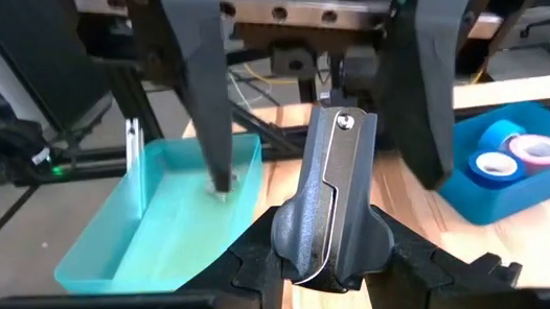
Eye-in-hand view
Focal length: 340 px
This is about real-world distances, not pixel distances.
1. I want to know how far the spot at [491, 268] is from the spot at [150, 28].
approximately 357 mm
2. For this image, determine the depth of the spot at [367, 168].
approximately 97 mm
3. Estimate the camera's range to the spot at [155, 140].
approximately 563 mm
4. What's the as-the-crow-flies distance from the spot at [367, 168] to the spot at [155, 140]?
approximately 517 mm
5. Guess how far the spot at [150, 28] is from the lens.
approximately 120 mm
6. Say the depth of the spot at [504, 221].
approximately 389 mm
7. The spot at [491, 268] is how far from the camera?
approximately 315 mm
8. between the spot at [151, 44] and the spot at [25, 252] which is further from camera
the spot at [25, 252]
